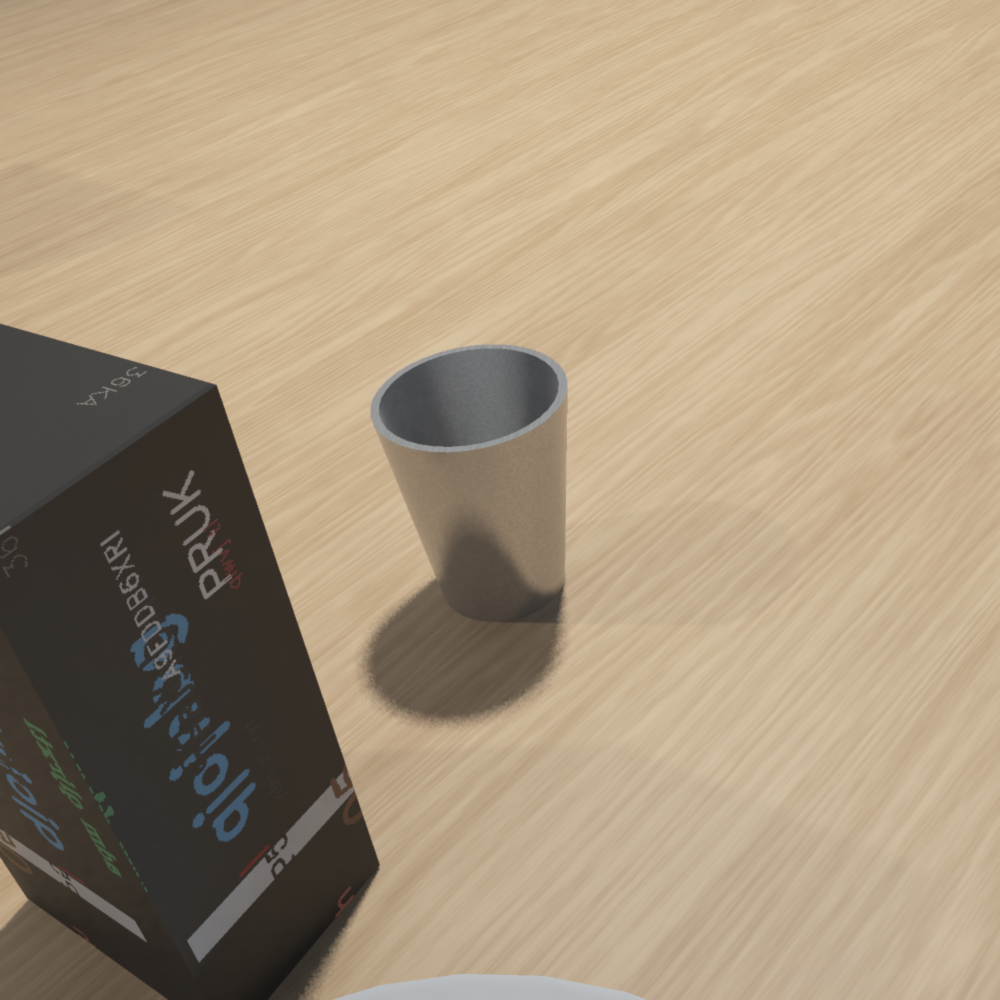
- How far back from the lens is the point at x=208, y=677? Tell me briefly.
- 0.268 m.
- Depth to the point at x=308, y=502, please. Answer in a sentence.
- It's roughly 0.508 m from the lens.
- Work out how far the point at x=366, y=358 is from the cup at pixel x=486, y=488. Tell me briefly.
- Somewhere around 0.244 m.
